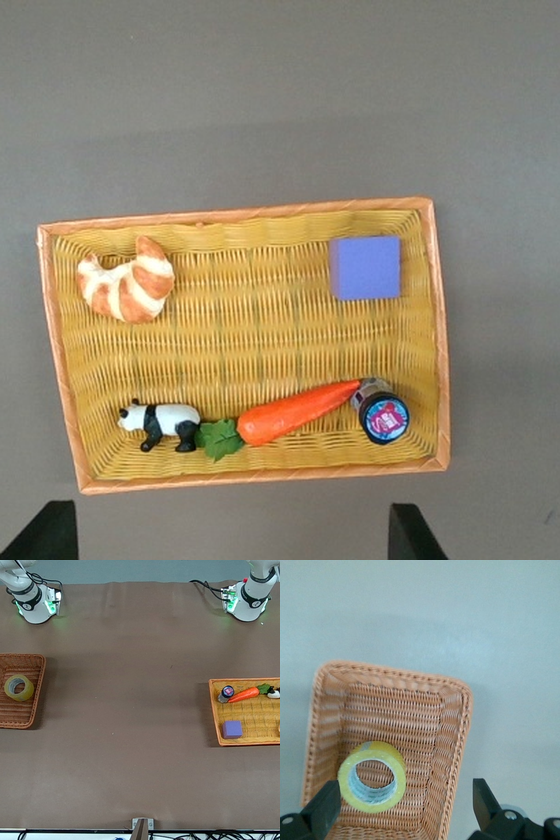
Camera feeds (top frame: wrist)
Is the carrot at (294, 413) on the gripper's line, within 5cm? no
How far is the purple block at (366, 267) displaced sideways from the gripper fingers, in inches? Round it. 4in right
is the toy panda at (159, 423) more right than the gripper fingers no
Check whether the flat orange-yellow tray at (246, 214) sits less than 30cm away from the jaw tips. no
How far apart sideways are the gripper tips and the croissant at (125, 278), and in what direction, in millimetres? 135mm left
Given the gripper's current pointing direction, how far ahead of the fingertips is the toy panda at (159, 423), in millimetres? about 413mm
